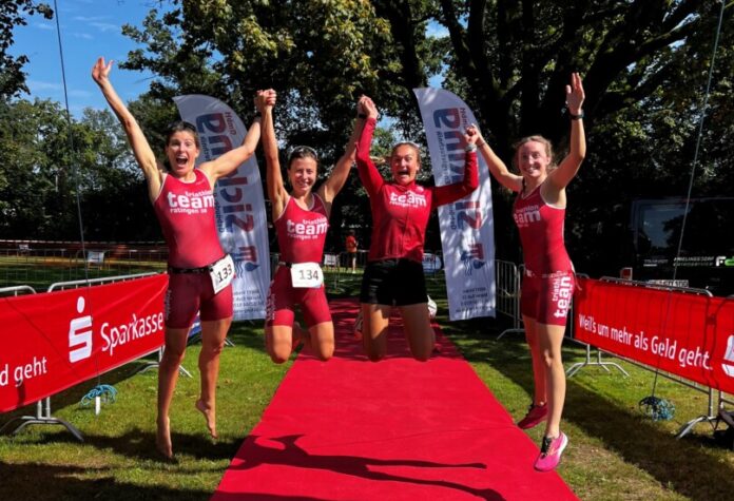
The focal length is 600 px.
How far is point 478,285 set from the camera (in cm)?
962

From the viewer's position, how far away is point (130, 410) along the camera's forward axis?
19.8 ft

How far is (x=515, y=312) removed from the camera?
1121 cm

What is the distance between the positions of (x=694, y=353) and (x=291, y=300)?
3.72m

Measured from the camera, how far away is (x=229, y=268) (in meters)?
4.38

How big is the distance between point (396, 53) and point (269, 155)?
1002 centimetres

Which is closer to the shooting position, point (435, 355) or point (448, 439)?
point (448, 439)

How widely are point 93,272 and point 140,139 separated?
21168 millimetres

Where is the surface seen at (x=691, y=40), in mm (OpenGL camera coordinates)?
(5338, 3455, -9828)

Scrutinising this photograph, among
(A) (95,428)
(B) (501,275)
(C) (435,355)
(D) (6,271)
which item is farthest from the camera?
(D) (6,271)

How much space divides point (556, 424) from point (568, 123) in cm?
905

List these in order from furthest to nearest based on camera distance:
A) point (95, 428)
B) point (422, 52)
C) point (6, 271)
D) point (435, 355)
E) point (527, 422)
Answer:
point (6, 271) → point (422, 52) → point (435, 355) → point (95, 428) → point (527, 422)

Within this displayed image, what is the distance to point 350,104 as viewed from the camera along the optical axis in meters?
12.9

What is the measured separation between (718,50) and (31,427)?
37.0ft

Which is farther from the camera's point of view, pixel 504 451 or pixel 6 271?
pixel 6 271

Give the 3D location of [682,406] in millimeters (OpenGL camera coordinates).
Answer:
(3387, -1674, -6402)

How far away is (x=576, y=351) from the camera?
9508mm

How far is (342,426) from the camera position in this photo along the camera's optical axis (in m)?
5.52

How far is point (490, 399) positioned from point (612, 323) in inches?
72.3

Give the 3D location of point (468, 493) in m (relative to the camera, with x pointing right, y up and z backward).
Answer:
(0.68, -1.61, -3.96)

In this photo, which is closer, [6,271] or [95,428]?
[95,428]

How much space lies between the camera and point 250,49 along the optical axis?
9094mm

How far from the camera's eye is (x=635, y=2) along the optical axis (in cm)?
1035
